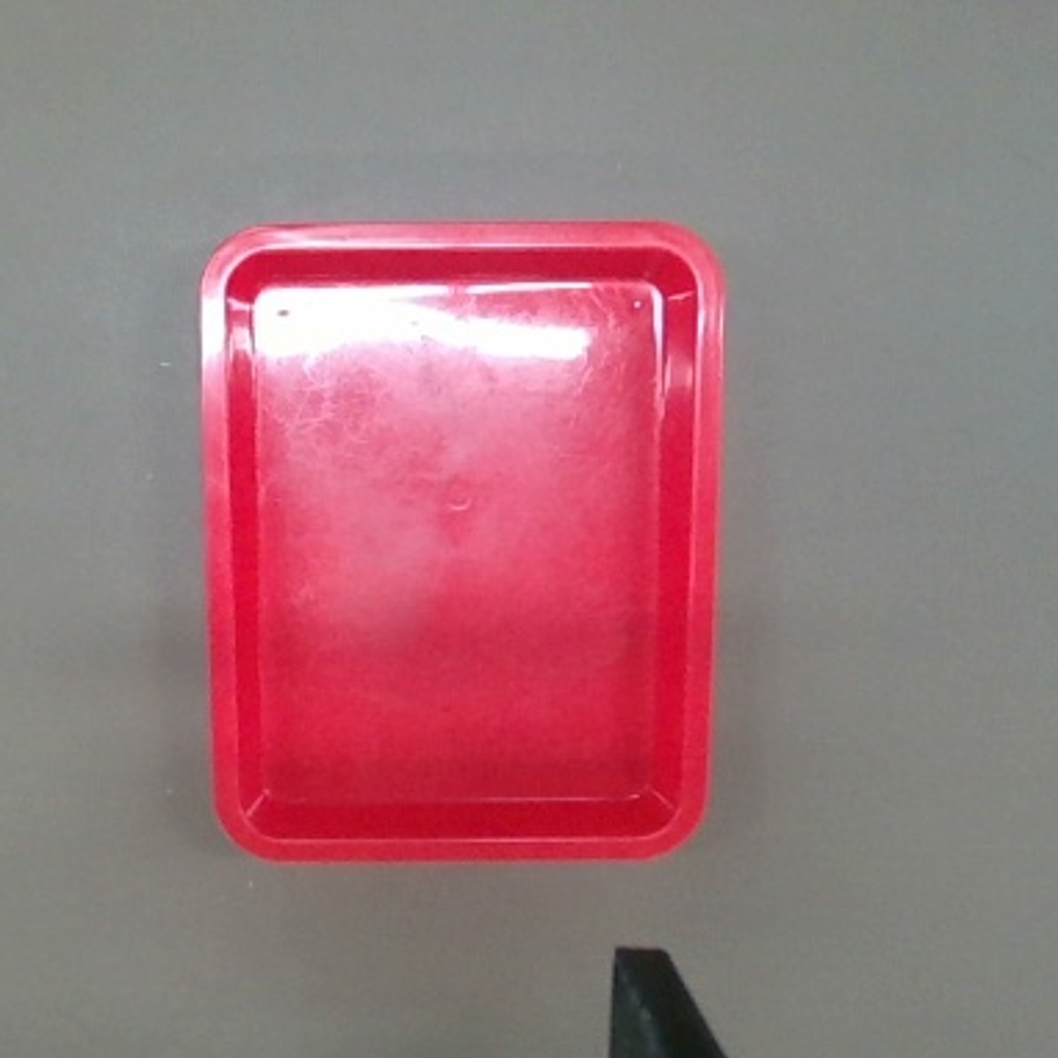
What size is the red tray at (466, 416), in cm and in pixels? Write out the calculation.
Actual size ≈ 32.7 cm
Edges: (461, 224), (466, 855)
Apparent size = √((466 - 461)² + (855 - 224)²) = 631 px
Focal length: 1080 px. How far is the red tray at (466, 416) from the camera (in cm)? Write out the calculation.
Depth = focal length · actual size / apparent size = 1080 · 32.7 / 631 = 56.0 cm
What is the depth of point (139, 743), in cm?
60.1
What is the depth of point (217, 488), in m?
0.55
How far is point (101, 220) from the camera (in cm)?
56.3
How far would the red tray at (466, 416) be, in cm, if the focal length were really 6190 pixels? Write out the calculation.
Depth = focal length · actual size / apparent size = 6190 · 32.7 / 631 = 320.8 cm
